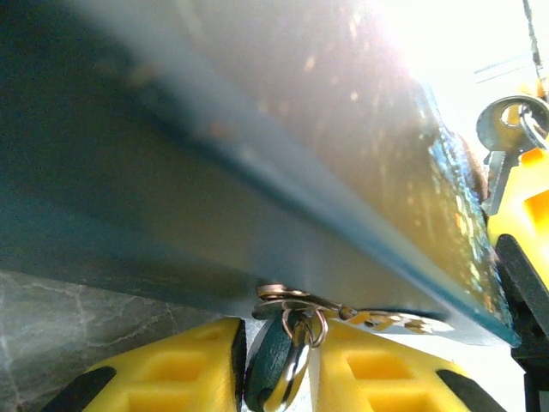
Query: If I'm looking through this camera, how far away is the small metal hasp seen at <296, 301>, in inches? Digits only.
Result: 2.7
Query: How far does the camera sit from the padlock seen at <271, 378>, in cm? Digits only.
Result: 7.3
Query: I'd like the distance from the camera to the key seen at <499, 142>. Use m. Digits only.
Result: 0.083
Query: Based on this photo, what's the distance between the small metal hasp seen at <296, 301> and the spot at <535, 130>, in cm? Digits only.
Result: 6.7
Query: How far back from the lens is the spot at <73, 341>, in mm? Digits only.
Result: 74
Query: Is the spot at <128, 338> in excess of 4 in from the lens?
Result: No.
